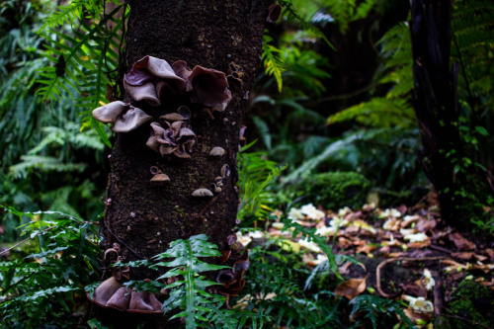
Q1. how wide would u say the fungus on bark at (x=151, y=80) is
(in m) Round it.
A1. about 0.07 metres

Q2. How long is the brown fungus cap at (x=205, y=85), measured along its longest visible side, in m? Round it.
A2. about 0.08 metres

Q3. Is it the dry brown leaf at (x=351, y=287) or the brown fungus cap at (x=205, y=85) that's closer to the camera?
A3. the brown fungus cap

